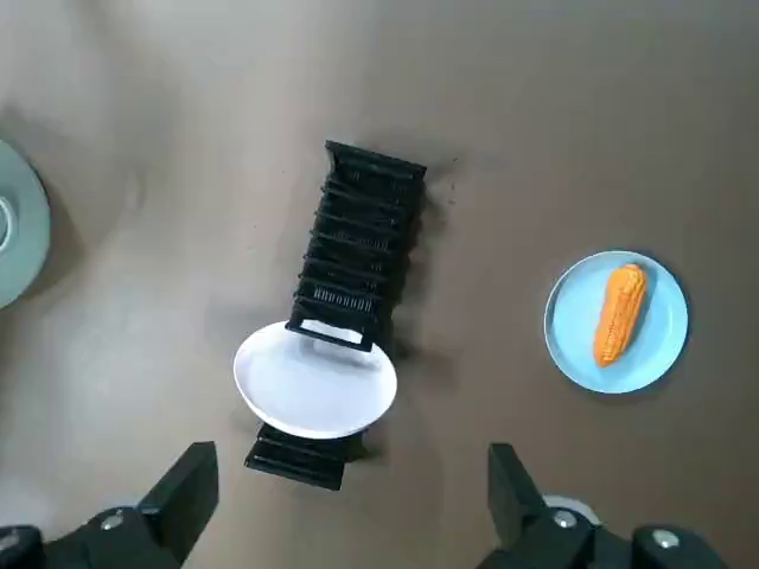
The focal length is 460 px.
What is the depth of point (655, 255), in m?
0.599
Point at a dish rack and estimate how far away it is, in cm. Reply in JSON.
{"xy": [351, 279], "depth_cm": 57.7}
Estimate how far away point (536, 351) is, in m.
0.610
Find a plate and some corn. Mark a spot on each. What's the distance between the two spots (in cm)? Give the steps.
Plate: pixel (575, 299), depth ≈ 60.1 cm
Corn: pixel (625, 287), depth ≈ 56.2 cm
Difference in the image plane ≈ 4.8 cm
Depth difference = 60.1 - 56.2 = 3.9 cm
Distance = √(difference in the image plane² + depth difference²) = √(4.8² + 3.9²) = 6.2 cm
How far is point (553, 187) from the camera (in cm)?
59.7
